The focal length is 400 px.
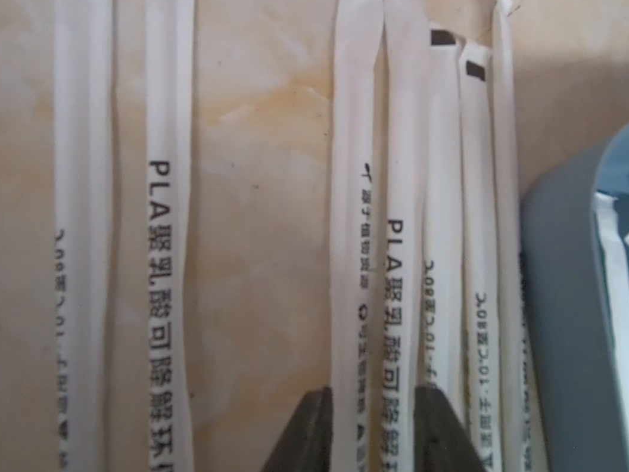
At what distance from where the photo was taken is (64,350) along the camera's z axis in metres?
0.11

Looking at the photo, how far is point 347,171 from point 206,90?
45 mm

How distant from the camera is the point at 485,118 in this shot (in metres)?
0.12

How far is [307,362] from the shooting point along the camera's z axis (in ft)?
0.38

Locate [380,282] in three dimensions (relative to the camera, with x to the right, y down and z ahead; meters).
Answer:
(0.020, 0.012, 0.119)

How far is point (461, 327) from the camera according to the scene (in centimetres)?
12.3

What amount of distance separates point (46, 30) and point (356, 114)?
0.09 meters

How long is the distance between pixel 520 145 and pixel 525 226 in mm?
26

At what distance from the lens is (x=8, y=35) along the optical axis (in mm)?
111

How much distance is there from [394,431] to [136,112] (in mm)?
109

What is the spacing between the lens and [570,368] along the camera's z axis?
4.25 inches

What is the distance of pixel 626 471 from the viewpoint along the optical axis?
94mm

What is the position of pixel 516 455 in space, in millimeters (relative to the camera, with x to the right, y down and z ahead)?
(61, 61, 121)

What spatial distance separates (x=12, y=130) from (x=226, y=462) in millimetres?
96

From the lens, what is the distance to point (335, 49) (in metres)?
0.12

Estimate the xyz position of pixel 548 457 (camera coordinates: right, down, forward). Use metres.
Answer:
(0.073, 0.064, 0.124)

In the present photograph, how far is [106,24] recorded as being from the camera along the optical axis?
4.43 inches

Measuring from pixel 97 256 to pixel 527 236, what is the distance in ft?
0.40
